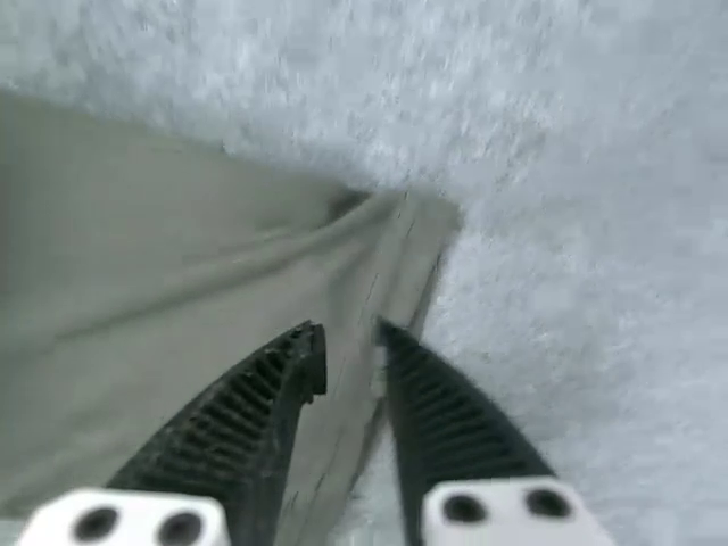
direct distance the dark shirt located at (148,284)–the table cover located at (570,172): 0.15 metres.
direct distance the point at (248,122)–the point at (82,393): 0.12 metres.
direct distance the point at (713,407)–the point at (222,140): 0.22 metres.
direct distance the point at (469,499)–the point at (388,452): 0.14 metres.
